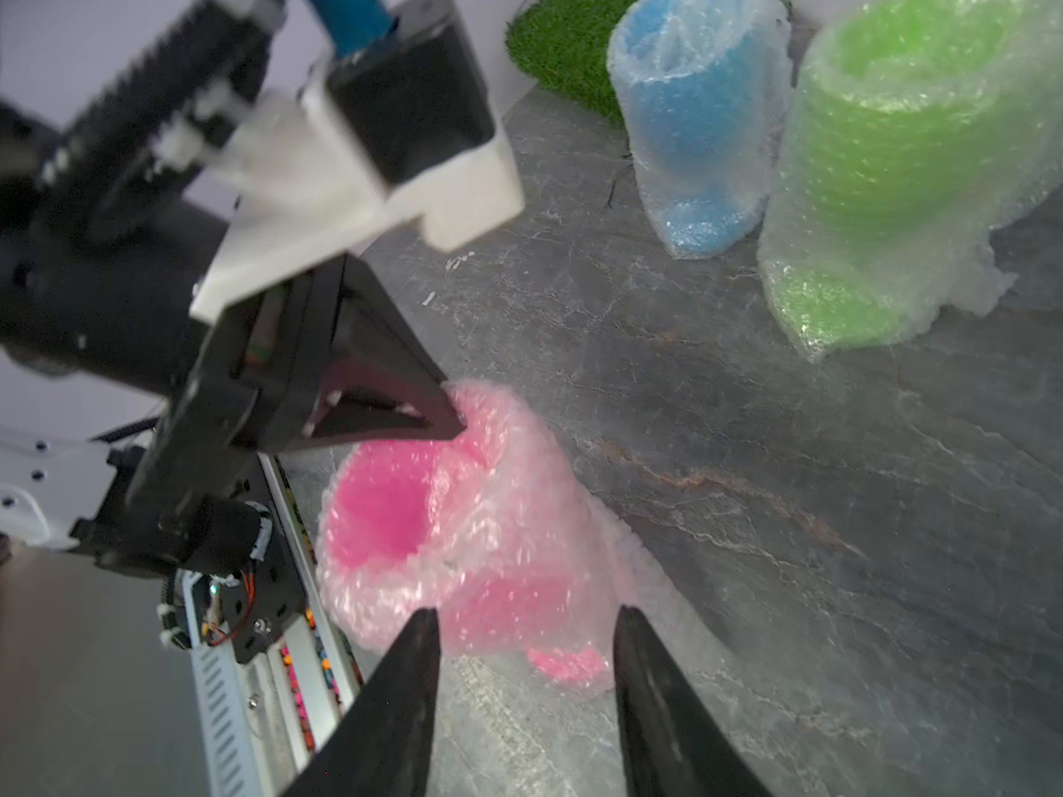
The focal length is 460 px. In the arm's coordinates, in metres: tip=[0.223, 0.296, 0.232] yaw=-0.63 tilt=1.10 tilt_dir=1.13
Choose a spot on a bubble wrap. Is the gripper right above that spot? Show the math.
Bubble wrap: pixel (701, 37)
Spot straight below the gripper: (658, 692)
Gap right in the image ≈ 0.095 m
Gap up in the image ≈ 0.299 m
Image right, in the arm's axes = (cos(yaw), sin(yaw)) = (cos(-0.63), sin(-0.63)) = (0.808, -0.589)
Image up, in the arm's axes = (-sin(yaw), cos(yaw)) = (0.589, 0.808)
Move = gap right * image right + gap up * image up = 0.095 * (0.808, -0.589) + 0.299 * (0.589, 0.808) = (0.253, 0.186) m
Target = tip + move = (0.223, 0.296) + (0.253, 0.186) = (0.476, 0.482) m
Length of the move = sqrt(0.253^2 + 0.186^2) = 0.314 m
Lined up (within 0.02 m)? 0.314 >= 0.02, so no
